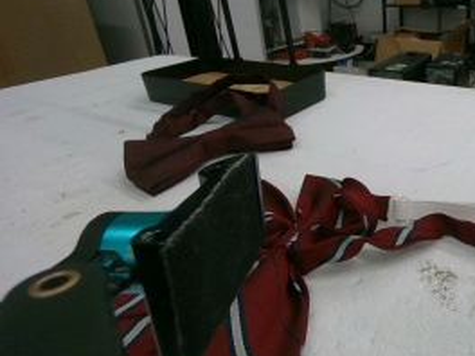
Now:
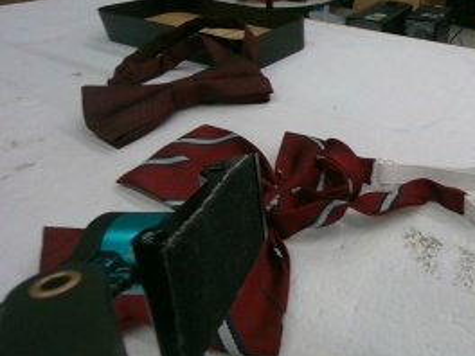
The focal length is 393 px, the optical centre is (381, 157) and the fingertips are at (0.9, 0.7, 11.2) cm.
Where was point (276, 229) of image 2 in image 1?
[295, 264]
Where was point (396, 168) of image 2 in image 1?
[411, 204]
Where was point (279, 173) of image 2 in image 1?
[299, 213]
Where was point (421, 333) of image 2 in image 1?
out of view
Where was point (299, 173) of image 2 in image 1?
[318, 212]
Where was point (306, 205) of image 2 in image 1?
[324, 241]
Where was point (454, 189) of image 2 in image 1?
[468, 222]
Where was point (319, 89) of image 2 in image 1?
[339, 134]
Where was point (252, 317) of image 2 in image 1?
[271, 348]
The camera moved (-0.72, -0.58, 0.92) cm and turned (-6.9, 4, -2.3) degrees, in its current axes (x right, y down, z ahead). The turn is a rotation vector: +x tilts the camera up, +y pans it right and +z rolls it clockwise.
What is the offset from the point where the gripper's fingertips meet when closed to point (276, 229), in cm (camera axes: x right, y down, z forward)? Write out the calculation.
In image 1: (295, 264)
Lens distortion: small
Corrected for the turn = (295, 264) rotated by (6.9, -4, 2.3) degrees = (265, 212)
Shift in y = 212 − 229 = -17 px
Pixels from centre = 212 − 157 = 55 px
Depth = (focal length × move down − pixels from centre × move ahead) / shift = (393 × (-0.58) − 55 × 0.92) / (-17) = (-227.94 − 50.6) / (-17) = -278.54 / (-17) = 16.4 cm
Right of the camera = (x − centre x) × depth / focal length = (276 − 381) × 16.4 / 393 = -4.4 cm
Down from the camera = (y − centre y) × depth / focal length = (229 − 157) × 16.4 / 393 = 3.0 cm
Offset = (right, down, depth) − fingertips = (-4.4, 3.0, 16.4) − (0.9, 0.7, 11.2) = (-5.3, 2.3, 5.2) cm
If I closed now, would that point be between the fingertips? no
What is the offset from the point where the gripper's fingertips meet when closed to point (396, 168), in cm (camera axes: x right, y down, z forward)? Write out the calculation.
In image 1: (411, 204)
Lens distortion: small
Corrected for the turn = (411, 204) rotated by (6.9, -4, 2.3) degrees = (382, 157)
Shift in x = 382 − 396 = -14 px
Pixels from centre = 382 − 381 = 1 px
Depth = (focal length × move right − pixels from centre × move ahead) / shift = (393 × (-0.72) − 1 × 0.92) / (-14) = (-282.96 − 0.92) / (-14) = -283.88 / (-14) = 20.3 cm
Right of the camera = (x − centre x) × depth / focal length = (396 − 381) × 20.3 / 393 = 0.8 cm
Down from the camera = (y − centre y) × depth / focal length = (168 − 157) × 20.3 / 393 = 0.6 cm
Offset = (right, down, depth) − fingertips = (0.8, 0.6, 20.3) − (0.9, 0.7, 11.2) = (-0.1, -0.1, 9.1) cm
If I closed now, would that point be between the fingertips? no
